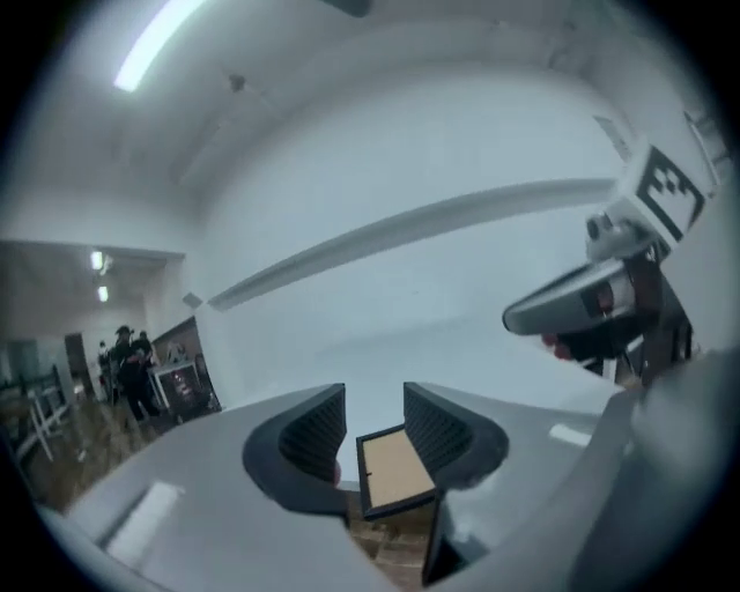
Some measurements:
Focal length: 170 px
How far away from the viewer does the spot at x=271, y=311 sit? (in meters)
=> 1.412 m
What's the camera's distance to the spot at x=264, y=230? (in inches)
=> 48.2 in
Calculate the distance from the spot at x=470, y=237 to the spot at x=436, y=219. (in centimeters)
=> 24.2 cm
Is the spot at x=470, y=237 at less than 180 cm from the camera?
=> Yes
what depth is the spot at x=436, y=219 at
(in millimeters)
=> 1025 mm
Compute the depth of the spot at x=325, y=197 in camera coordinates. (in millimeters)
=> 1068 mm
